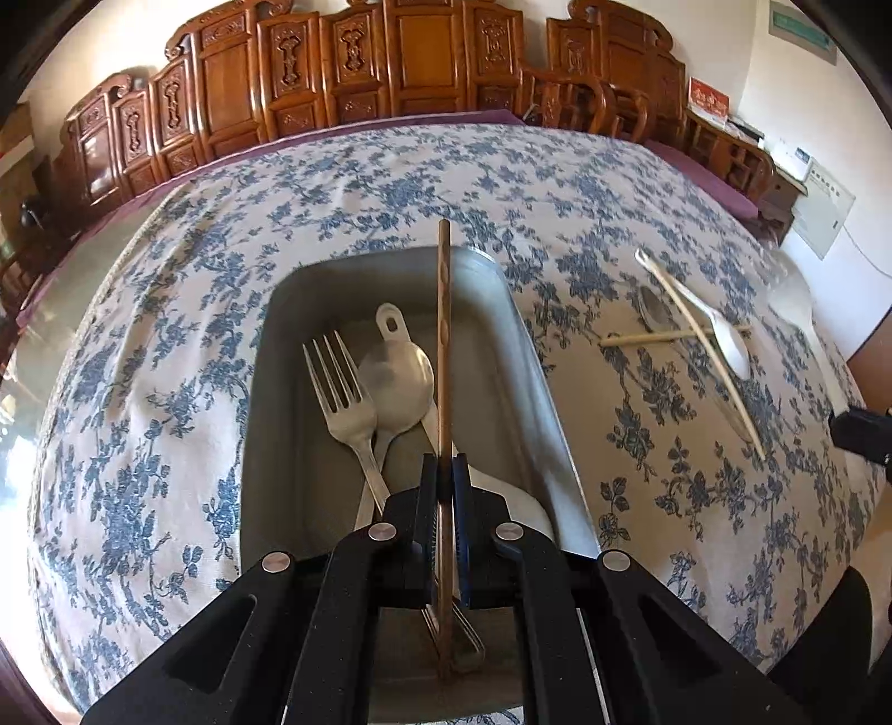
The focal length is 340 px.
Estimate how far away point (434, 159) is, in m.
0.39
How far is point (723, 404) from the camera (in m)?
0.19
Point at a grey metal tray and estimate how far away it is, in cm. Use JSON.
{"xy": [301, 482], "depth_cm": 15.7}
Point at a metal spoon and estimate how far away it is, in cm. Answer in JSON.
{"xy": [658, 320], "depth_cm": 22.8}
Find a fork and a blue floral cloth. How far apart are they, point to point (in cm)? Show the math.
Fork: pixel (351, 419), depth ≈ 16.3 cm
Blue floral cloth: pixel (174, 406), depth ≈ 18.3 cm
Gap in the image plane ≈ 14.1 cm
Depth gap = 18.3 − 16.3 = 2.0 cm
Straight-line distance = √(gap in the image plane² + depth gap²) = √(14.1² + 2.0²) = 14.2 cm
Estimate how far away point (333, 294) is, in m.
0.19
